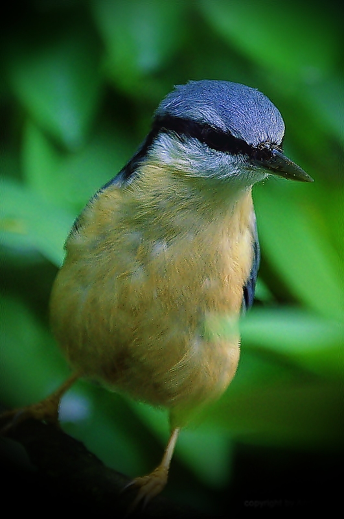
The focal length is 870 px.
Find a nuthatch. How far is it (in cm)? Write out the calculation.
Position in the image: (172, 255)
Opposite edges: (137, 502), (227, 84)
Span in pixels = sqrt((227 - 137)^2 + (502 - 84)^2) = 428 px
Actual span ≈ 8.8 cm
Distance = focal length * actual span / span in pixels = 870 * 8.8 / 428 = 17.9 cm
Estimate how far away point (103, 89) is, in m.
0.18
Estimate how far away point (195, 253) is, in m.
0.18
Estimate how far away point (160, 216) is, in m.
0.18
